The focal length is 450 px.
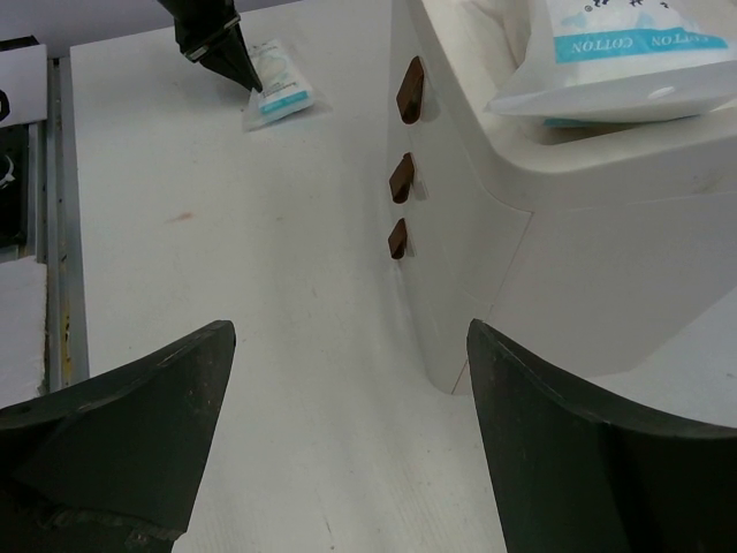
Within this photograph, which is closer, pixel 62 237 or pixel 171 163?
pixel 62 237

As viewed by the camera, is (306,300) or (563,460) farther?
(306,300)

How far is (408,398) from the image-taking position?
0.378 metres

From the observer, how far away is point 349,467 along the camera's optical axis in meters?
0.348

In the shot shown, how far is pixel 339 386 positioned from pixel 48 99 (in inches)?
22.99

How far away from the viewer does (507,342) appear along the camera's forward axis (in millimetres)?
122

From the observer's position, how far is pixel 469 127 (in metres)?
0.200

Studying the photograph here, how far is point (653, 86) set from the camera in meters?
0.156

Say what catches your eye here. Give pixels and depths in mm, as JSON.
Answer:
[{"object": "sachet", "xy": [622, 52], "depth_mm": 157}]

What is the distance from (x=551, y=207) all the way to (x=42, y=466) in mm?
182

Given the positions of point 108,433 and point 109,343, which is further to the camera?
point 109,343

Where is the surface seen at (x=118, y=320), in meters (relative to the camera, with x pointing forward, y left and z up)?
(0.418, 0.234, -0.035)

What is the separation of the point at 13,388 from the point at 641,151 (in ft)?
1.566

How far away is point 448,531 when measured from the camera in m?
0.324

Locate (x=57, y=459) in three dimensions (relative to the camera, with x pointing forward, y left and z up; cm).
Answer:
(6.6, 4.6, -2.6)

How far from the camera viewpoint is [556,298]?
256 mm

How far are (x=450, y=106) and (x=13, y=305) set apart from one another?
0.444m

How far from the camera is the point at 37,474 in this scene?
63 mm
